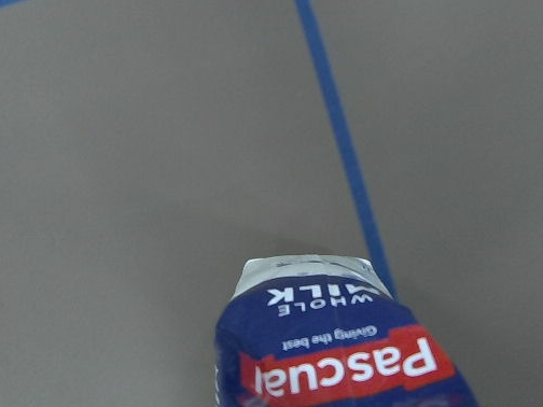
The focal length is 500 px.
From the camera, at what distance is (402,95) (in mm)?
327

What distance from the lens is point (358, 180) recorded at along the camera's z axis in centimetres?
32.7

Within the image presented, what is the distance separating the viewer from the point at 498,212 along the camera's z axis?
0.325m

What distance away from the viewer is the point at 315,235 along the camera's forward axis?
0.331 metres

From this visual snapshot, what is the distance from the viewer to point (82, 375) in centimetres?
33.8

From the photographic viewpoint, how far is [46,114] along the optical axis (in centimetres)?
33.7

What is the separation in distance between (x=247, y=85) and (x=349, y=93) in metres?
0.068

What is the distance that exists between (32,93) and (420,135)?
0.258m

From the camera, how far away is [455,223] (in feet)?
1.071

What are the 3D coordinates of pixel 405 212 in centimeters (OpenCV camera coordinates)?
(8.8, 0.6, 32.8)

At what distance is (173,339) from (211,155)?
0.409 feet

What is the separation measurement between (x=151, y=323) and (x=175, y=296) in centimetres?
2.4

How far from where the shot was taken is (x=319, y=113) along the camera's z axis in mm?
329

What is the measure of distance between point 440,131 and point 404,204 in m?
0.053

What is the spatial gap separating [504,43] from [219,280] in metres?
0.245

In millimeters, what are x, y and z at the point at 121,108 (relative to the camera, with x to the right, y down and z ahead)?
(-99, -63, 335)

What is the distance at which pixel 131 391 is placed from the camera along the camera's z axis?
33.7cm

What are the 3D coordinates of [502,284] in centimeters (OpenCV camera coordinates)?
(15.2, 5.4, 32.6)
